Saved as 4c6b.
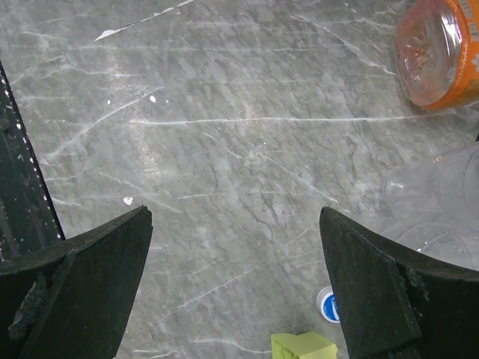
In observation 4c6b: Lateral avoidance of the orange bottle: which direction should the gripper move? left
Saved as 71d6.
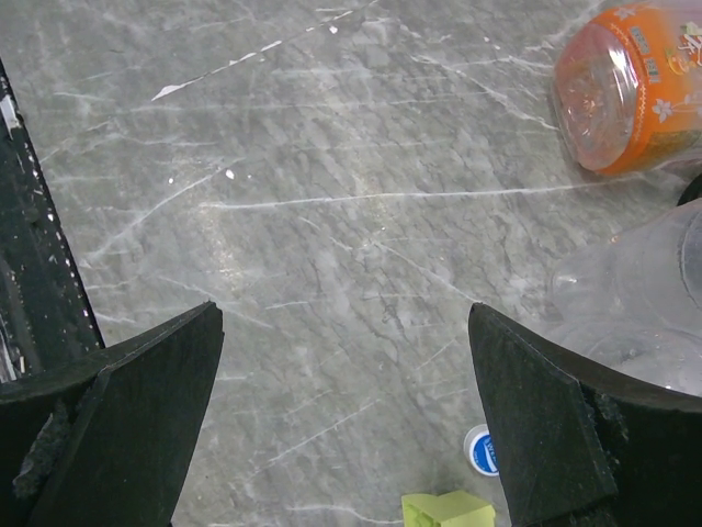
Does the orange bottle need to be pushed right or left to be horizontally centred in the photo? left
